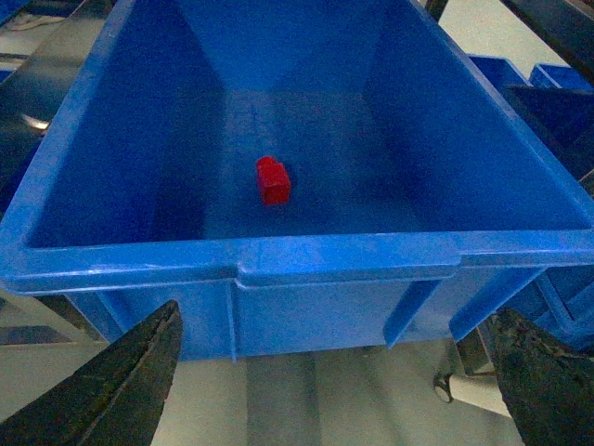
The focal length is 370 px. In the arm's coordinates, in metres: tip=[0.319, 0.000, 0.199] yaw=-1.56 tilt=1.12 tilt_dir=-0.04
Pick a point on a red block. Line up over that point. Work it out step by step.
Red block: pixel (273, 178)
Going straight down, the gripper lands at: (278, 425)
Gap right in the image ≈ -0.020 m
Gap up in the image ≈ 0.253 m
Image right, in the arm's axes = (cos(yaw), sin(yaw)) = (cos(-1.56), sin(-1.56)) = (0.011, -1.000)
Image up, in the arm's axes = (-sin(yaw), cos(yaw)) = (1.000, 0.011)
Move = gap right × image right + gap up × image up = -0.020 × (0.011, -1.000) + 0.253 × (1.000, 0.011) = (0.253, 0.023) m
New position = tip + move = (0.319, 0.000) + (0.253, 0.023) = (0.572, 0.023) m
Distance to move = √(0.253² + 0.023²) = 0.254 m
Lined up already (within 0.02 m)? 0.254 ≥ 0.02, so no
